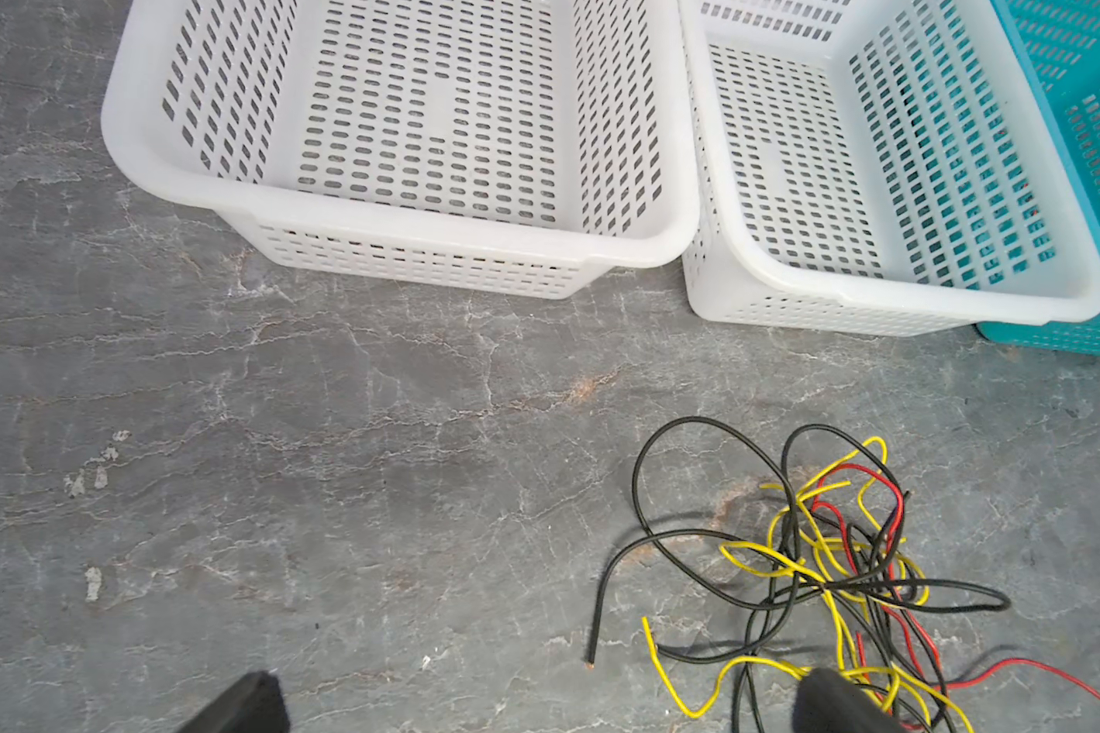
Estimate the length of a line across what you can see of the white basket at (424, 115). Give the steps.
True size ≈ 26.8 cm
Edge pixels: (102, 123), (690, 123)
Size in the image = 690 − 102 = 588 px
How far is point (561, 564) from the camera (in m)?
0.300
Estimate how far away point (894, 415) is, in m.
0.387
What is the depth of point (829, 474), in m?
0.357
